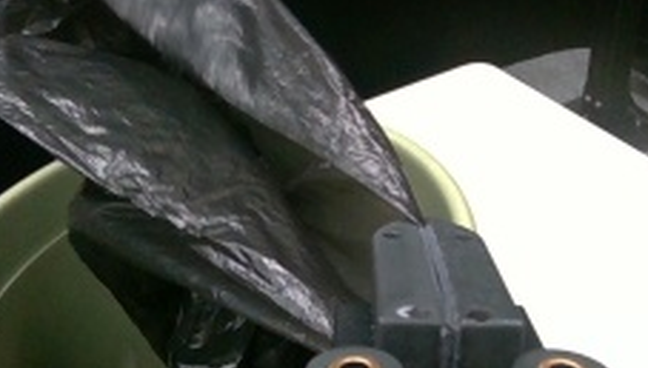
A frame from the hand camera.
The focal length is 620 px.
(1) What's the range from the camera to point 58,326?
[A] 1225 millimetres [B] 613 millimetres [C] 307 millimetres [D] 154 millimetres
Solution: C
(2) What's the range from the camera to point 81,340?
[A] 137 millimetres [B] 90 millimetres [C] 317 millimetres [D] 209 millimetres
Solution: C
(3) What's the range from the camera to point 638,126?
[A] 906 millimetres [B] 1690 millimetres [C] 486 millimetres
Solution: B
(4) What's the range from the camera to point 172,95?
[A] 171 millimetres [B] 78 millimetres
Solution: A
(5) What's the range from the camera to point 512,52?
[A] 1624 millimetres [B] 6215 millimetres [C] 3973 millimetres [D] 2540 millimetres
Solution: A
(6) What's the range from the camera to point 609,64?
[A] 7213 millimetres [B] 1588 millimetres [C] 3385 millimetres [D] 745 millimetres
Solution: B
